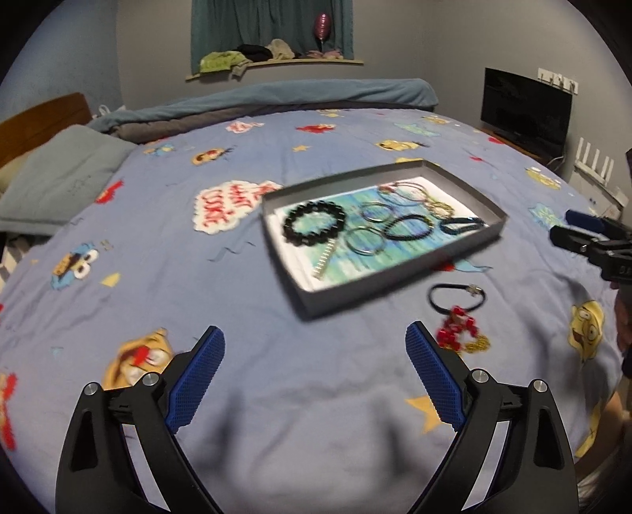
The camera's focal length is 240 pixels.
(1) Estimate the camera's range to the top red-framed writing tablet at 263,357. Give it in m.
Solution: Not in this picture.
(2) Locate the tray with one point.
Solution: 388,275
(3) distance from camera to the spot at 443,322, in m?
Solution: 0.191
